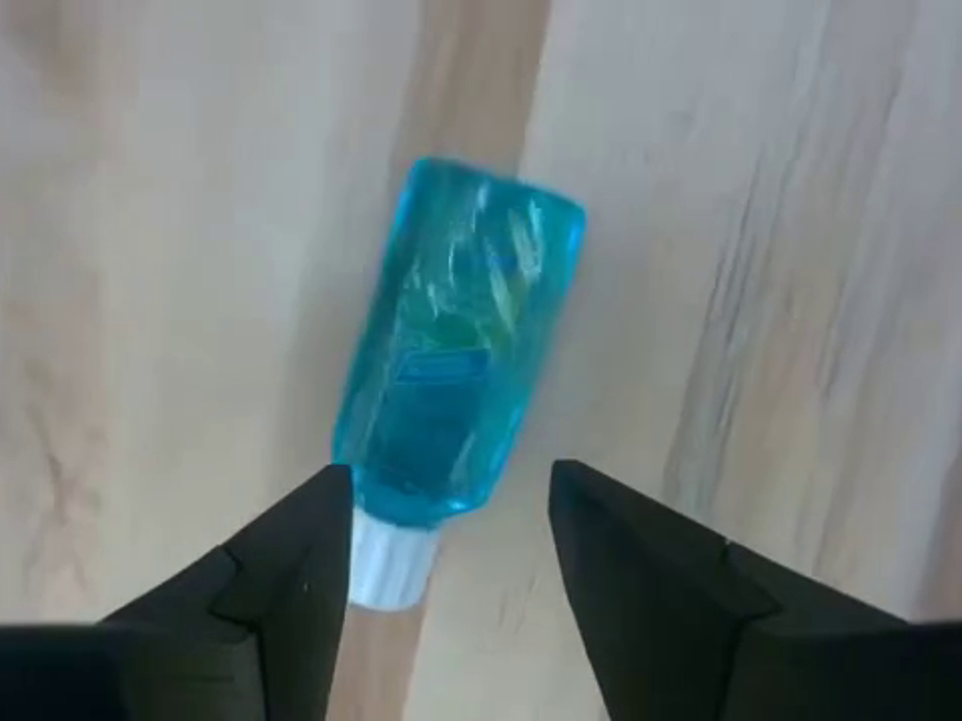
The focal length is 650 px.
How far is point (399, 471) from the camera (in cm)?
12.9
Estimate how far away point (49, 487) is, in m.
0.172
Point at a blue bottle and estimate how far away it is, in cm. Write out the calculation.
Location: (486, 231)
Endpoints: (368, 605), (504, 179)
Span in the image = √((504 - 368)² + (605 - 179)²) = 447 px
Real span ≈ 9.1 cm
Distance from the camera = focal length × real span / span in the image = 650 × 9.1 / 447 = 13.2 cm
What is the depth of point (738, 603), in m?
0.061
